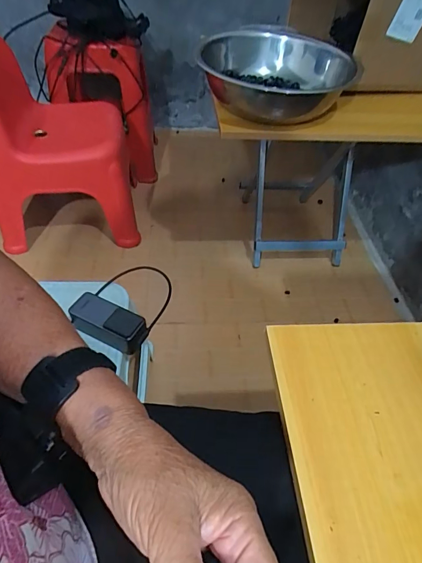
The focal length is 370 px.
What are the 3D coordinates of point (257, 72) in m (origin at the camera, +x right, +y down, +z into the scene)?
(0.109, -0.489, 0.875)

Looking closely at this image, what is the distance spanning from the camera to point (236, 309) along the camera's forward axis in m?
1.071

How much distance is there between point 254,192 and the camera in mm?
1395

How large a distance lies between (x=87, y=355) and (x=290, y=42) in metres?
0.907

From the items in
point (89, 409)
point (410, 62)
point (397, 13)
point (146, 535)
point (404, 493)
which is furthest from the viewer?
point (410, 62)

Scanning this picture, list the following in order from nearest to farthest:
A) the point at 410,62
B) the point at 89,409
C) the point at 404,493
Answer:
1. the point at 89,409
2. the point at 404,493
3. the point at 410,62

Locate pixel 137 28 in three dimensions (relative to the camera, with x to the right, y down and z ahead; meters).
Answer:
(-0.217, -0.746, 1.100)

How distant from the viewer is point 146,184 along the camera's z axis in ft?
4.712

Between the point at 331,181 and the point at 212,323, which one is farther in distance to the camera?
the point at 331,181

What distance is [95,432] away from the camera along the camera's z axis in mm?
232

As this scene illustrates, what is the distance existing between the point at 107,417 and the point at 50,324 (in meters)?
0.086

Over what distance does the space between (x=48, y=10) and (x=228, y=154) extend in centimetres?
80.2

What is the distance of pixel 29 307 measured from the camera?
0.279 metres

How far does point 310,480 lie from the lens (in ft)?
1.015

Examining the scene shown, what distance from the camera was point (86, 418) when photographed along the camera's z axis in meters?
0.237

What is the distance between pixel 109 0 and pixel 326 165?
32.93 inches

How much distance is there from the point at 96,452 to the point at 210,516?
0.079 m

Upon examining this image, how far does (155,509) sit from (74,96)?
52.68 inches

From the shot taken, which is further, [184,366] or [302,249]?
[302,249]

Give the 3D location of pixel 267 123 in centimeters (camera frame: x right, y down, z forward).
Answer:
(11.3, -31.6, 74.6)

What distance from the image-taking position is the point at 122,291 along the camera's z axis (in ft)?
2.407

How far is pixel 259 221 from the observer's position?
117.0cm
